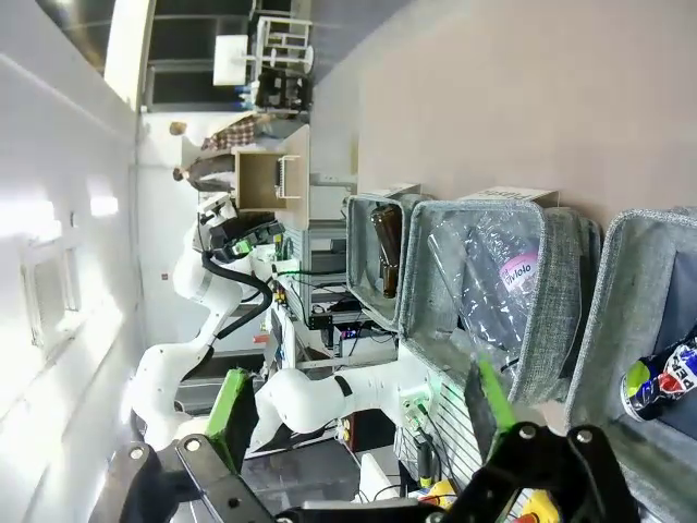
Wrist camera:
> So how far away from us is the black can located at (x=659, y=379) in this picture, in m? Just the number.
0.25
> Camera distance of point (x=175, y=53), in m? Just the number.
4.70
> Depth to point (x=352, y=82), please. In m, please. Just the number.
3.13
> What's the camera depth reading for point (x=296, y=52), in m? Just the number.
4.39
